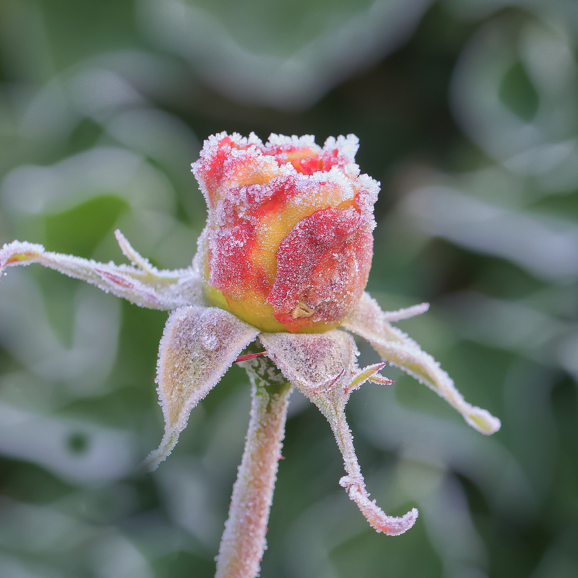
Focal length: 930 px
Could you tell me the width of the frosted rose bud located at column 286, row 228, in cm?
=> Roughly 2.3 cm.
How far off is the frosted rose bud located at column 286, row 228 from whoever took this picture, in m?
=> Estimated at 0.119 m.
